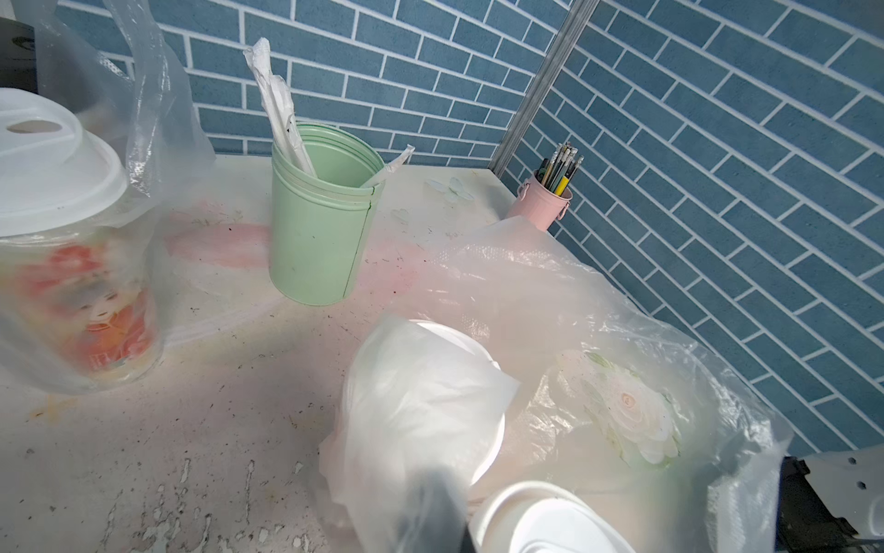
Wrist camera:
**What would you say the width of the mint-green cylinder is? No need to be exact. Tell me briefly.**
roughly 10 cm

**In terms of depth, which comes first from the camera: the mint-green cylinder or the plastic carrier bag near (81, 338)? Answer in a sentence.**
The plastic carrier bag is closer to the camera.

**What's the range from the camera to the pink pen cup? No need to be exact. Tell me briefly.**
62 cm, roughly.

